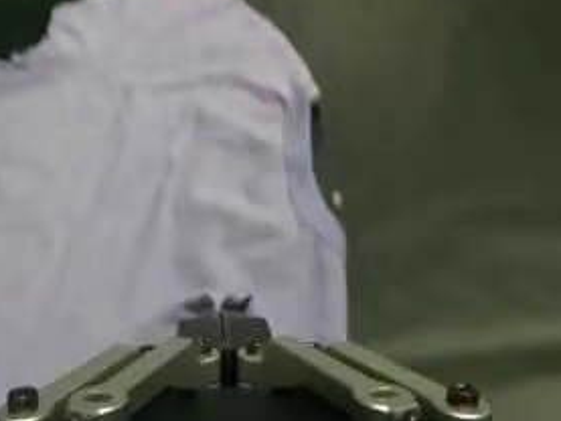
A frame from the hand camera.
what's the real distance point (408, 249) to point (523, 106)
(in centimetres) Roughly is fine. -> Approximately 14 cm.
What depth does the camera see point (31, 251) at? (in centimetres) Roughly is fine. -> I'd estimate 41 cm.
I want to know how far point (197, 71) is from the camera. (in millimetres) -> 534 mm from the camera.
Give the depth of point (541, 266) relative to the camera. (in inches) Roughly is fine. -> Around 14 in.
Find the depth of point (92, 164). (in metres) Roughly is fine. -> Its depth is about 0.47 m.
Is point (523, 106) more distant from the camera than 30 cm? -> Yes
